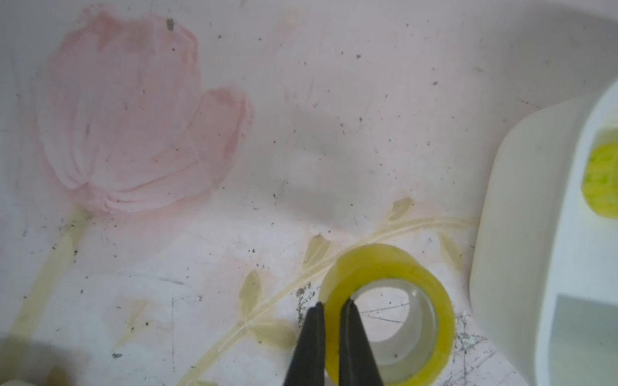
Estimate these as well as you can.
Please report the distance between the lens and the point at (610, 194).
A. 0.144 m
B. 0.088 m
A
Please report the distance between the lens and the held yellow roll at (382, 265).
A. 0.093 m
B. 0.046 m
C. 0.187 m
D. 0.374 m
A
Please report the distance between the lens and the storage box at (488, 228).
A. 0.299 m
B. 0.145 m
B
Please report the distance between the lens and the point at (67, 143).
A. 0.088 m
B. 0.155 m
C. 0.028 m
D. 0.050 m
B
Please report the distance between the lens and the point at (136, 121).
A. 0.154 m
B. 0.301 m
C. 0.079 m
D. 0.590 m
A
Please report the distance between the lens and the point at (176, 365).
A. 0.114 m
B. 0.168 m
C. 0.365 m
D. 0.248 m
B
